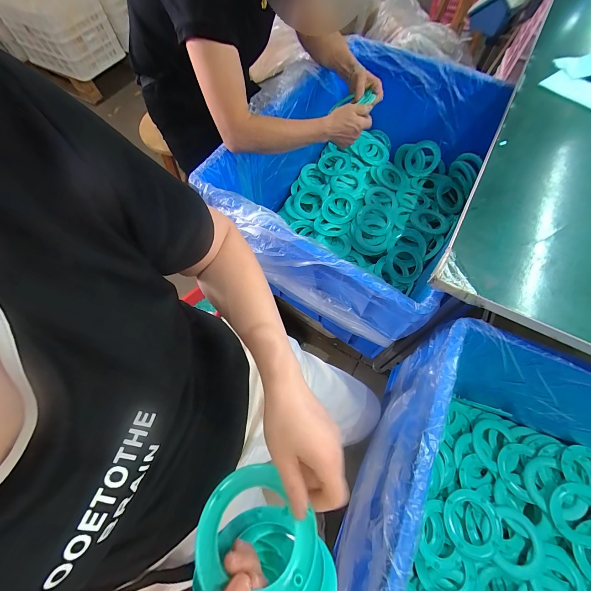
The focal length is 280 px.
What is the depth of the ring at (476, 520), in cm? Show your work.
Opposite edges: (472, 490), (473, 559)
Real span ≈ 13.6 cm
Apparent span = √((473 - 472)² + (559 - 490)²) = 69 px
Distance from the camera = focal length · real span / apparent span = 280 · 13.6 / 69 = 55.2 cm
